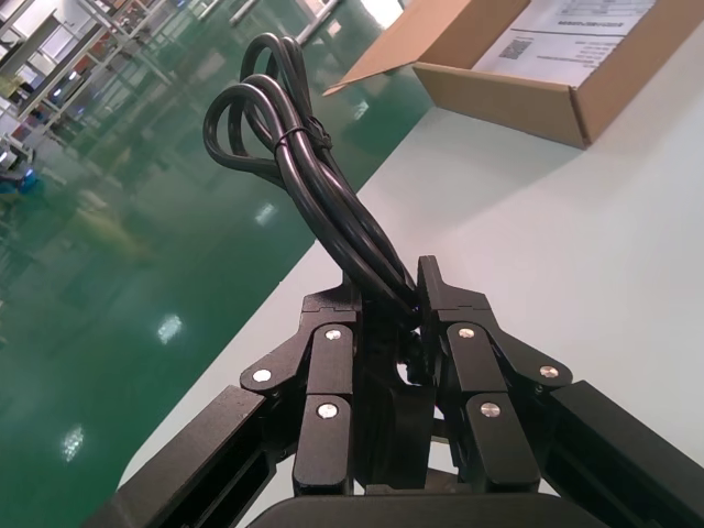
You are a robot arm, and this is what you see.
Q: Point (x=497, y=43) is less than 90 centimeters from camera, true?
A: yes
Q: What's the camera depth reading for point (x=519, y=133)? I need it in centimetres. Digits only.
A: 40.6
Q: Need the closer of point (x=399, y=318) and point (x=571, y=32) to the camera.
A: point (x=399, y=318)
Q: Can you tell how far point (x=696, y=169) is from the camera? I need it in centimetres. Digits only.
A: 29.4
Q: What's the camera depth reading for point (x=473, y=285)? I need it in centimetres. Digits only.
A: 34.9
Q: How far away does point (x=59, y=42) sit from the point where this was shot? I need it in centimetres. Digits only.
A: 538.1
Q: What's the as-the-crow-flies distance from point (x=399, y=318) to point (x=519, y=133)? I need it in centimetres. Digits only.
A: 31.8
